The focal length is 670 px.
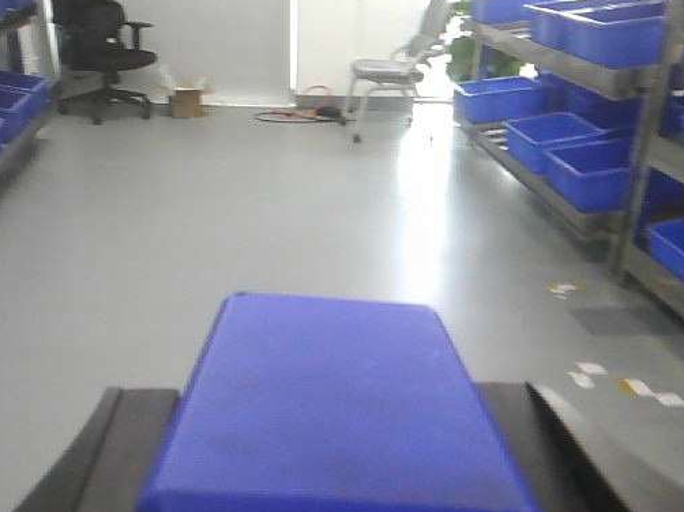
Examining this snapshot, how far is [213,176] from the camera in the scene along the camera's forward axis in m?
3.42

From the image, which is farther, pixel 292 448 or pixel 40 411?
pixel 40 411

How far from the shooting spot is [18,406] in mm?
1717

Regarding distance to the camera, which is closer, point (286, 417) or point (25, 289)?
point (286, 417)

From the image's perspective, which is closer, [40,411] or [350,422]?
[350,422]

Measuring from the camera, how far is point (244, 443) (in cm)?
8.0

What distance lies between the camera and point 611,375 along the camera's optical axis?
197.5 cm

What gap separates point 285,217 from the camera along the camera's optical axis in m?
3.00

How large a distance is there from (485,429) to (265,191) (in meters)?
3.24

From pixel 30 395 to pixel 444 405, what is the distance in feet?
6.22

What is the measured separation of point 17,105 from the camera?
3.04 meters

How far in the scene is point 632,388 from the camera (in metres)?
1.92

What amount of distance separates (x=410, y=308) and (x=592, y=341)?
7.114 ft

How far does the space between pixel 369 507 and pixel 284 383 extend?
2.6cm

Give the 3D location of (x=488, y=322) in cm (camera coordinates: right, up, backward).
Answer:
(47.9, -21.7, -223.4)

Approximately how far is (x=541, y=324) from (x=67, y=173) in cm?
240.1

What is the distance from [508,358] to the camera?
2039 mm

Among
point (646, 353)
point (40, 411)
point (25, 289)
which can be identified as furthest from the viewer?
point (25, 289)

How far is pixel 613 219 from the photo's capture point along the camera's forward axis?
255.7 cm

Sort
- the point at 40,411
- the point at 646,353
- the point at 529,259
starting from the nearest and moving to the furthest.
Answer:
the point at 40,411 → the point at 646,353 → the point at 529,259

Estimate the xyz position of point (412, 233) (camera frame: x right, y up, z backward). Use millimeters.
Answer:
(297, 97, -2884)

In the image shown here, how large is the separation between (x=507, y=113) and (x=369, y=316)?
3.87 metres

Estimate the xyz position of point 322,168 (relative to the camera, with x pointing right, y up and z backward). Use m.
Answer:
(-0.110, 0.479, -3.651)
